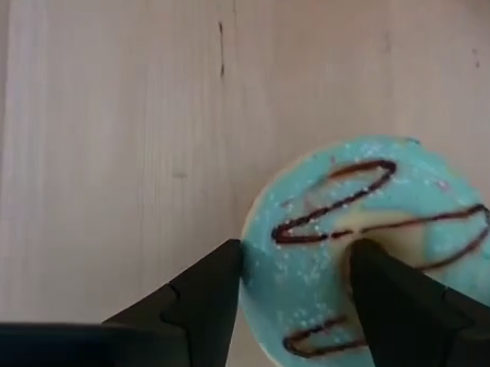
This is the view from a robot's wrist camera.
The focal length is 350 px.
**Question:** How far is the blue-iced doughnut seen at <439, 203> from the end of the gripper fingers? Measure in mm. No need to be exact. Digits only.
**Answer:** 46

